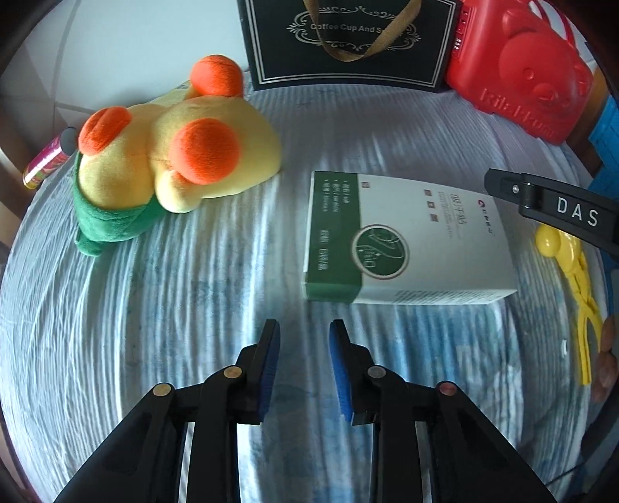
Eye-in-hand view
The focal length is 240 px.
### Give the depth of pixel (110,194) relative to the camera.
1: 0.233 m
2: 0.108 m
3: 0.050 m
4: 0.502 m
2

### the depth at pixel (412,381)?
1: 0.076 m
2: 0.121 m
2

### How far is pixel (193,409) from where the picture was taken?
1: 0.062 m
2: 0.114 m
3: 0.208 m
1

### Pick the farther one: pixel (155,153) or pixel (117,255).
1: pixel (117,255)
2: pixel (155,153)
1

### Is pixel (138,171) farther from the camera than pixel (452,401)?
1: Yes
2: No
1

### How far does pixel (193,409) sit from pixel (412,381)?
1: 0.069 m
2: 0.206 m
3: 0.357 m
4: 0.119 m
4

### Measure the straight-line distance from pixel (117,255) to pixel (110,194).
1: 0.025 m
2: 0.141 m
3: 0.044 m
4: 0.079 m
4

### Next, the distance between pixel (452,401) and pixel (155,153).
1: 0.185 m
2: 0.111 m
1

